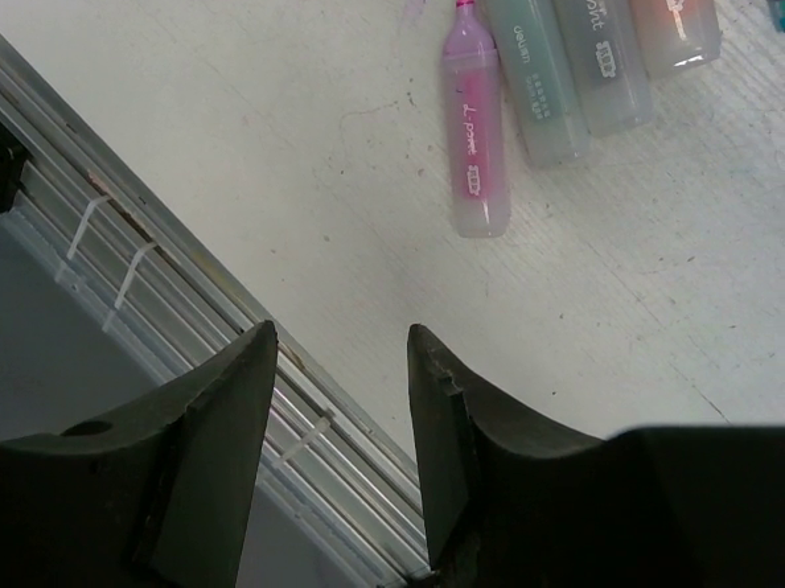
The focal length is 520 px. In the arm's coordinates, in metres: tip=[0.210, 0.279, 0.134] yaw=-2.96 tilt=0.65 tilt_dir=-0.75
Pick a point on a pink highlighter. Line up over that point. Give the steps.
Pink highlighter: pixel (469, 60)
Spot straight below the gripper: (452, 229)
Error right in the picture ≈ 0.007 m
Error up in the picture ≈ 0.076 m
Picture right, in the arm's axes = (cos(yaw), sin(yaw)) = (cos(-2.96), sin(-2.96)) = (-0.984, -0.181)
Picture up, in the arm's axes = (-sin(yaw), cos(yaw)) = (0.181, -0.984)
Move = error right · picture right + error up · picture up = 0.007 · (-0.984, -0.181) + 0.076 · (0.181, -0.984) = (0.007, -0.076) m
Target = tip + move = (0.210, 0.279) + (0.007, -0.076) = (0.217, 0.203) m
Length of the move = √(0.007² + (-0.076)²) = 0.076 m
Lined up before moving (within 0.02 m)? 0.076 ≥ 0.02, so no
